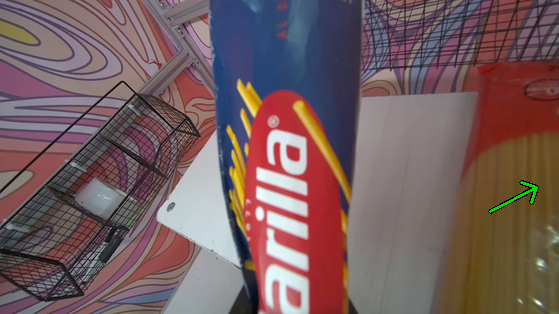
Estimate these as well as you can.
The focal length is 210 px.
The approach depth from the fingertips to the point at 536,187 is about 27 millimeters.
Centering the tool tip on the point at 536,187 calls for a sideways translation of 127 millimeters right.
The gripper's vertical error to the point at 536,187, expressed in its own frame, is 29 millimeters up.
